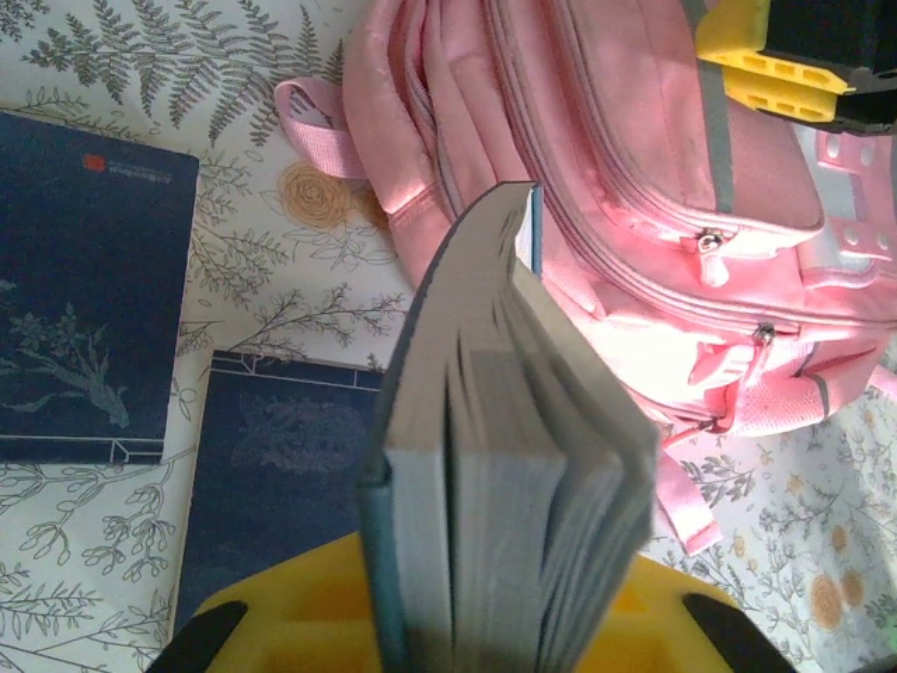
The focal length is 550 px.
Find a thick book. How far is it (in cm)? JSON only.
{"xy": [506, 490], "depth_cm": 5.5}
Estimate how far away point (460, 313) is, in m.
0.07
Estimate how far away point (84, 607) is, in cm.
21.1
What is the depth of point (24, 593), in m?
0.20
